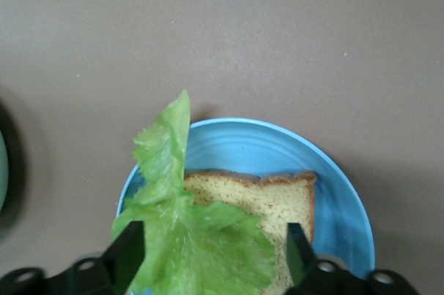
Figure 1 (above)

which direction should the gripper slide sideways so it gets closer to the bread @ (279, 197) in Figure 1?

Right.

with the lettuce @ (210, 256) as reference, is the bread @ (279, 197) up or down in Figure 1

Up.

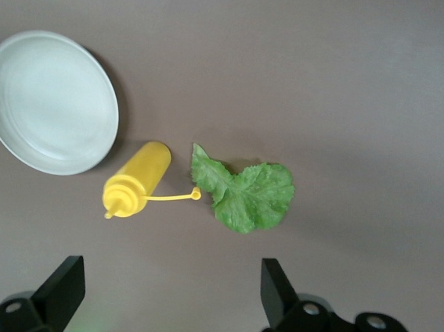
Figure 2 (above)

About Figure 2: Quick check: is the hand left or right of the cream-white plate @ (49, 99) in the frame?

Right.

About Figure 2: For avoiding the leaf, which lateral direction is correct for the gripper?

Left.

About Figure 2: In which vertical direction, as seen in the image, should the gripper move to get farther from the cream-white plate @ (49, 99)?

Down.

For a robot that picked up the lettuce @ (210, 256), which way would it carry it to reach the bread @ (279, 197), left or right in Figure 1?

Right.

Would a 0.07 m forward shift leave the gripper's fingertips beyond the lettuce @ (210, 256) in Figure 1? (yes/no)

Yes.

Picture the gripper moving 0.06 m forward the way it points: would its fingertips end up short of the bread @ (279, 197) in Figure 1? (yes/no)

No.

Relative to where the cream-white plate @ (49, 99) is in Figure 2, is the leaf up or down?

Down.

